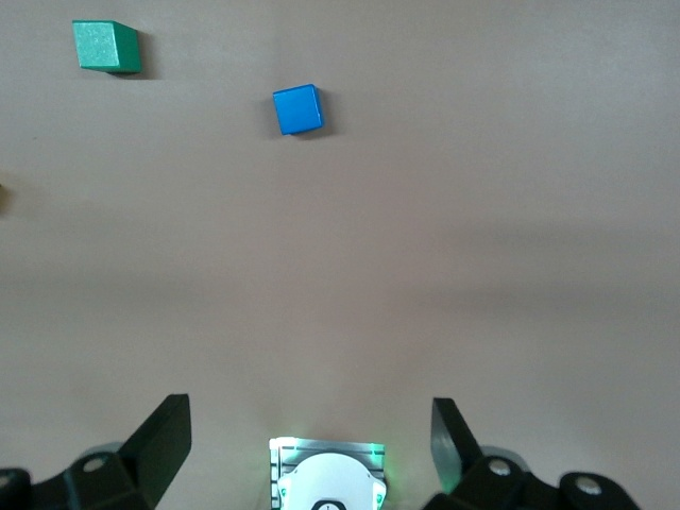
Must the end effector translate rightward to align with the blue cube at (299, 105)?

Nope.

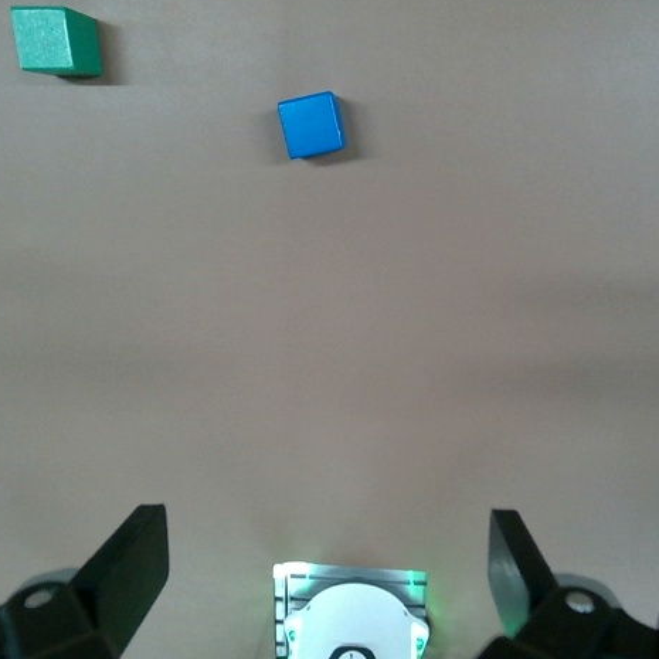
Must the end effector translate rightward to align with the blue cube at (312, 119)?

Nope.

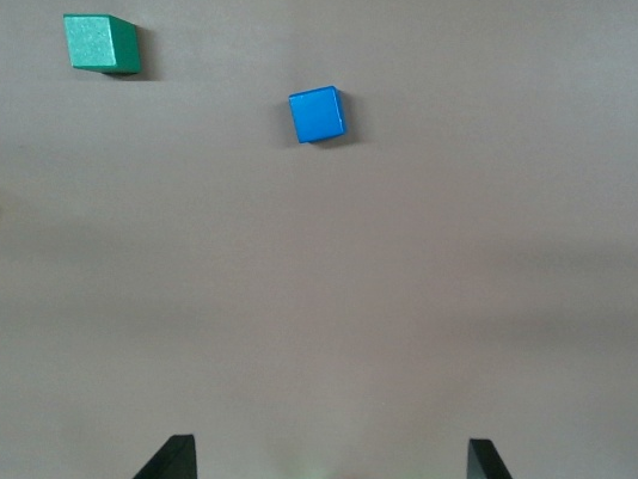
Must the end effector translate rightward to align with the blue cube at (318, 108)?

Nope.

